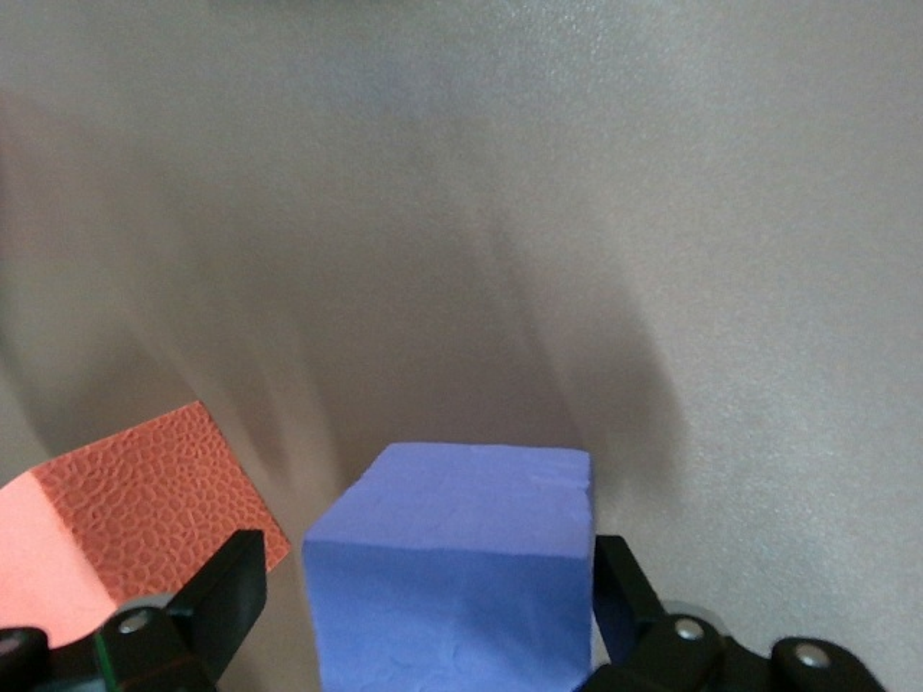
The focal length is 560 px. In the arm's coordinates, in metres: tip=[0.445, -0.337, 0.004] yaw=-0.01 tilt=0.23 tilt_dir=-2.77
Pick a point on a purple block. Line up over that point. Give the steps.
Purple block: at (462, 547)
Going straight down, the gripper lands at: (431, 563)
Error right in the picture ≈ 0.020 m
Error up in the picture ≈ 0.032 m
Picture right, in the arm's axes = (cos(yaw), sin(yaw)) = (cos(-0.01), sin(-0.01)) = (1.000, -0.010)
Picture up, in the arm's axes = (-sin(yaw), cos(yaw)) = (0.010, 1.000)
Move = error right * picture right + error up * picture up = 0.020 * (1.000, -0.010) + 0.032 * (0.010, 1.000) = (0.020, 0.032) m
Goal = tip + move = (0.445, -0.337) + (0.020, 0.032) = (0.465, -0.305) m
Distance to move = sqrt(0.020^2 + 0.032^2) = 0.038 m
Lined up before the move (within 0.02 m)? 0.038 >= 0.02, so no
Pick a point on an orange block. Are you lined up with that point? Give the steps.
Orange block: at (130, 506)
Going straight down, the gripper lands at: (431, 563)
Error right in the picture ≈ -0.074 m
Error up in the picture ≈ 0.025 m
Picture right, in the arm's axes = (cos(yaw), sin(yaw)) = (cos(-0.01), sin(-0.01)) = (1.000, -0.010)
Picture up, in the arm's axes = (-sin(yaw), cos(yaw)) = (0.010, 1.000)
Move = error right * picture right + error up * picture up = -0.074 * (1.000, -0.010) + 0.025 * (0.010, 1.000) = (-0.074, 0.026) m
Goal = tip + move = (0.445, -0.337) + (-0.074, 0.026) = (0.371, -0.311) m
Distance to move = sqrt((-0.074)^2 + 0.026^2) = 0.078 m
Lined up (within 0.02 m)? 0.078 >= 0.02, so no
